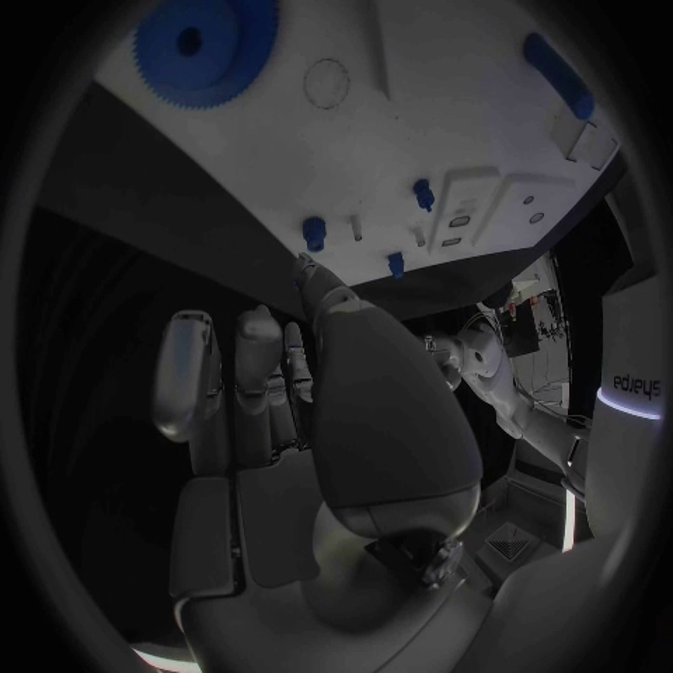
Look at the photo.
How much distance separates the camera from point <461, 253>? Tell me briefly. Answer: It's about 23.9cm away.
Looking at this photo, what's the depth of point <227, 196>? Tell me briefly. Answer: That's 12.1cm.
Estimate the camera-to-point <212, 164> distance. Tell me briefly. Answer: 9.2cm from the camera.
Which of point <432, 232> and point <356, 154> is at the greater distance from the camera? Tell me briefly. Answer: The farther one is point <432, 232>.
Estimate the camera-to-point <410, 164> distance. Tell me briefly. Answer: Maybe 11.5cm.
